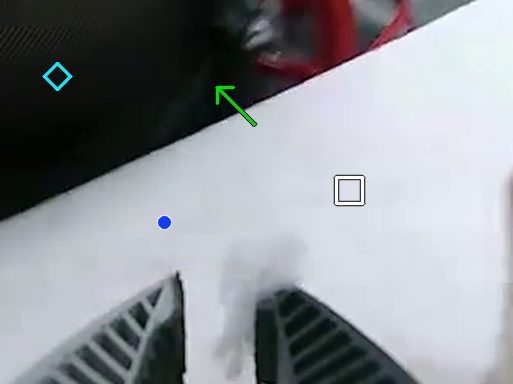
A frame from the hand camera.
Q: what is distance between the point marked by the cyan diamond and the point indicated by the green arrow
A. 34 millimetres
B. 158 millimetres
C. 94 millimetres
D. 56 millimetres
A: B
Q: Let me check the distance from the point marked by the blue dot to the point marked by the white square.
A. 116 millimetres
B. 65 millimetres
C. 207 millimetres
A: A
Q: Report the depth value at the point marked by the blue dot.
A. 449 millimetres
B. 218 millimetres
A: A
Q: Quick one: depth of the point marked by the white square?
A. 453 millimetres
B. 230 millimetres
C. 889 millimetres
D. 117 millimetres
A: A
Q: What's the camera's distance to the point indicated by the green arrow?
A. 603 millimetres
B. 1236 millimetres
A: A
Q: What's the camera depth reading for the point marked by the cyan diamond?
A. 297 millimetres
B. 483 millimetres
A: B
